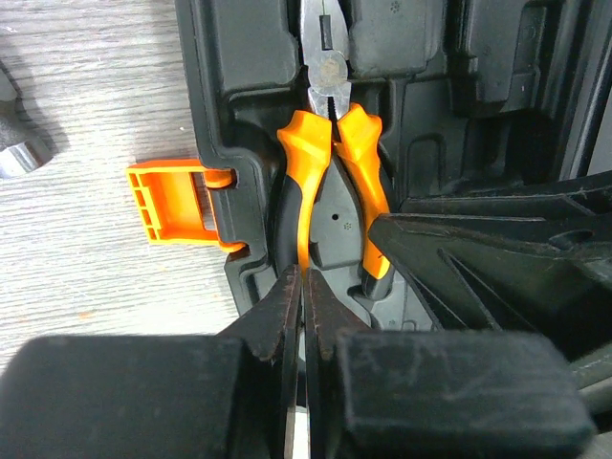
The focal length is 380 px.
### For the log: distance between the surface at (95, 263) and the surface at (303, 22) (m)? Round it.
I'd say 0.14 meters.

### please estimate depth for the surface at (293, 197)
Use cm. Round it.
Roughly 14 centimeters.

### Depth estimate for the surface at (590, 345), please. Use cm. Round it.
About 10 centimeters.

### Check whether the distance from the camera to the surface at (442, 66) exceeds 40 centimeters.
Nope

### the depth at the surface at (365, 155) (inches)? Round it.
6 inches or so.

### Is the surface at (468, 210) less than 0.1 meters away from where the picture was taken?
Nope

